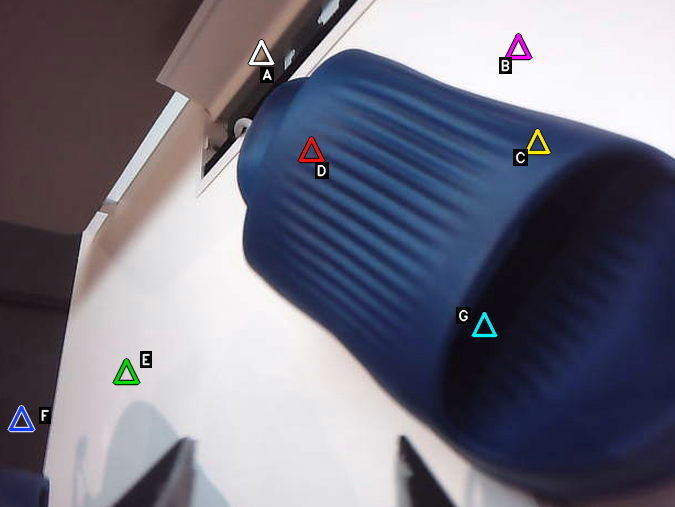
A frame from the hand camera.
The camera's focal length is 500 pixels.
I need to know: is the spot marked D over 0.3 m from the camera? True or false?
false
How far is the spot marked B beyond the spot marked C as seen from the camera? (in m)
It's 0.076 m farther away.
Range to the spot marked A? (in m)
About 0.449 m from the camera.
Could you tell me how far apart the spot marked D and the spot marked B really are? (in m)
Roughly 0.109 m.
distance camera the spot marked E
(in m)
Roughly 0.528 m from the viewpoint.
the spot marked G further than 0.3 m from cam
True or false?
false
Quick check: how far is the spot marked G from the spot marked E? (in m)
About 0.467 m, straight-line.
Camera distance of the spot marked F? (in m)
Looks like 2.590 m.
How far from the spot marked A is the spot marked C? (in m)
My estimate is 0.369 m.
